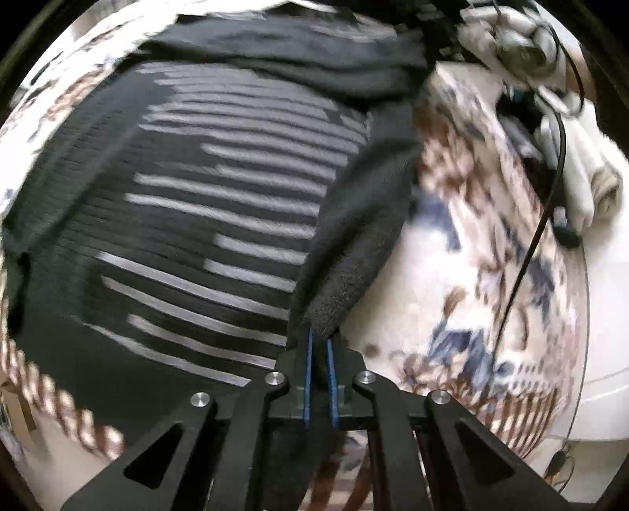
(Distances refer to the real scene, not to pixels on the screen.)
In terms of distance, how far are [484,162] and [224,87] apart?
0.326 metres

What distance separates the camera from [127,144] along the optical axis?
0.159m

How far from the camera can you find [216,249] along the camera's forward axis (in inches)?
5.91

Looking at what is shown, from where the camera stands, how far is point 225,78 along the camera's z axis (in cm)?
20.1

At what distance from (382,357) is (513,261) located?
0.649 feet

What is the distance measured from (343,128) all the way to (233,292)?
17.2 centimetres

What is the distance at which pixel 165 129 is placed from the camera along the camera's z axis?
0.169m

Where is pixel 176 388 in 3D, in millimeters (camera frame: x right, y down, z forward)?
(-93, 82, 125)

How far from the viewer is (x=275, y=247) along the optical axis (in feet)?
0.516

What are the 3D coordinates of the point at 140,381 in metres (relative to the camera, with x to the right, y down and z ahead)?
(-0.124, 0.082, 0.121)

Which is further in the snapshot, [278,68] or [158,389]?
[278,68]

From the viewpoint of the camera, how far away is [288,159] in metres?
0.176

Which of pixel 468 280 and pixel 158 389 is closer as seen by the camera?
pixel 158 389

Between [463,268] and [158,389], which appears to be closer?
[158,389]

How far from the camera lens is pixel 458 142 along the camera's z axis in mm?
229

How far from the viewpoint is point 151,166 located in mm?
158

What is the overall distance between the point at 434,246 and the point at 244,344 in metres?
0.172

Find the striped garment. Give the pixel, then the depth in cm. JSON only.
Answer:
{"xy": [220, 219], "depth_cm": 15.5}
